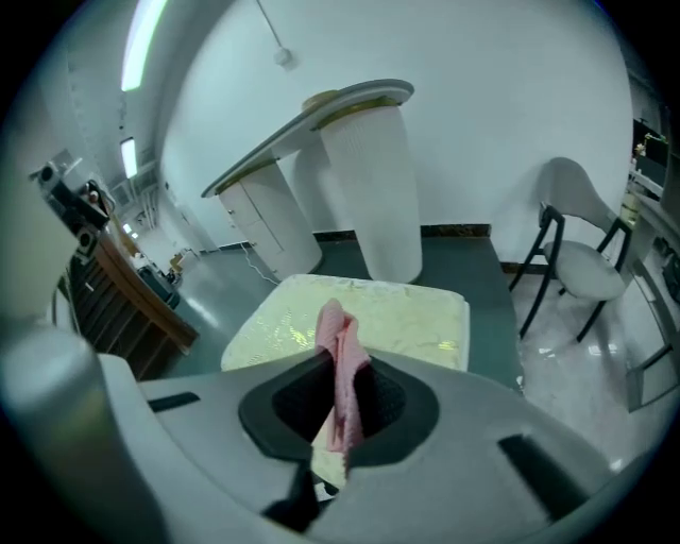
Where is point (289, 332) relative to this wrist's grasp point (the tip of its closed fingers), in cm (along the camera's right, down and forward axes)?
(-7.0, 4.4, 11.5)

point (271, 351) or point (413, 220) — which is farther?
point (413, 220)

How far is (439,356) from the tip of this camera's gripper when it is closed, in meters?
0.12

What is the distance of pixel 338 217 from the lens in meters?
1.18

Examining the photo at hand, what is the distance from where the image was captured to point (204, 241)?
2942 mm

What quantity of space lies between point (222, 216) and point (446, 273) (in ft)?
8.45

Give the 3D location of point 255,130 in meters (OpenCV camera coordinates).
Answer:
(-0.641, -1.024, 0.891)

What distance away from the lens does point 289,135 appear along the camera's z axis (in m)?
0.42

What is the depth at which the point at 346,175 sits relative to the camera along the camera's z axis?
485mm

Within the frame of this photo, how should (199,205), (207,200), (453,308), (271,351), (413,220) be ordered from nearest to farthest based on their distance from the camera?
(453,308) → (271,351) → (413,220) → (207,200) → (199,205)

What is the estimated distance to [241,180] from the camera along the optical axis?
26.02 inches

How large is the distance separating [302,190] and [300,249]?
1.633ft

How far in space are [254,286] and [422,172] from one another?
145.0cm

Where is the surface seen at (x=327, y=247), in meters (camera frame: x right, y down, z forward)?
(-0.112, -0.166, 1.332)

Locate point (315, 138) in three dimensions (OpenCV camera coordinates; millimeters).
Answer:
(-134, -658, 686)

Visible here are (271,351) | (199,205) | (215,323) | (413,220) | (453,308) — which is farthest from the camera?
(199,205)

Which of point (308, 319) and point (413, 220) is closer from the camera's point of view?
point (308, 319)

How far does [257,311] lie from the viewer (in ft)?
0.94

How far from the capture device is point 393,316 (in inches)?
7.31

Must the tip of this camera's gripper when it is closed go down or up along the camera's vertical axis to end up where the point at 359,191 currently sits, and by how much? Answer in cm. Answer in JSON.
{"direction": "up", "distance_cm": 30.4}

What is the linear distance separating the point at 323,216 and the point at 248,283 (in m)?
0.91

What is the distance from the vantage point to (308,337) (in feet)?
0.67

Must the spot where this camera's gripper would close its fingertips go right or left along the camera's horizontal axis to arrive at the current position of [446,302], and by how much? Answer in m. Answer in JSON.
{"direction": "right", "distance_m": 0.140}

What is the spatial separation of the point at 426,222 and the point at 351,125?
76.7 cm

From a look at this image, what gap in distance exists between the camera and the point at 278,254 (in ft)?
3.08

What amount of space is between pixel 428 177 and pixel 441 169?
8.3 centimetres

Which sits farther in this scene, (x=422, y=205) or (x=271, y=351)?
(x=422, y=205)
